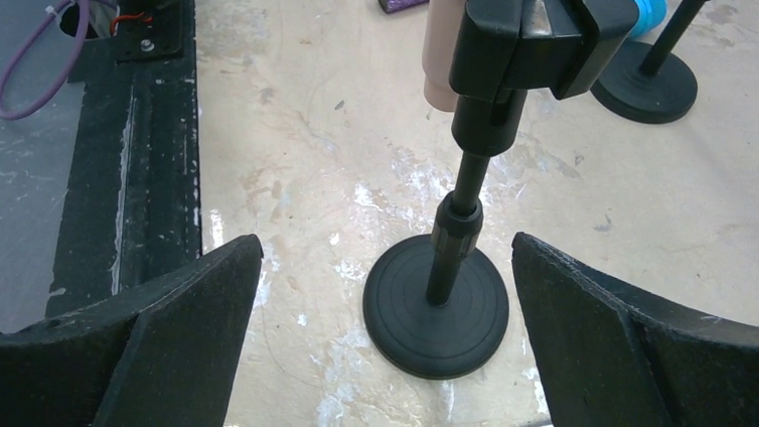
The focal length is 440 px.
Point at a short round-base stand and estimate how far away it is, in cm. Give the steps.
Position in the image: (438, 341)
Opposite edges: (364, 287), (505, 330)
Apparent size = sqrt((505 - 364)**2 + (330 - 287)**2) = 147 px
True size ~ 10.8 cm
Depth = focal length * true size / apparent size = 440 * 10.8 / 147 = 32.3 cm
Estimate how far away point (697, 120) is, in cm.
43.9
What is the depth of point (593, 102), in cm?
45.2
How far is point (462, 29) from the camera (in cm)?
10.0
